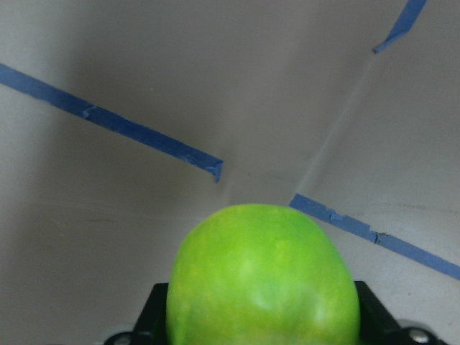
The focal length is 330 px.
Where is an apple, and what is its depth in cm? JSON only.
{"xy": [259, 277], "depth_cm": 12.8}
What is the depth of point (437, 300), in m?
0.251
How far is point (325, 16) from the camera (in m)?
0.183
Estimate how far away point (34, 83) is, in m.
0.180
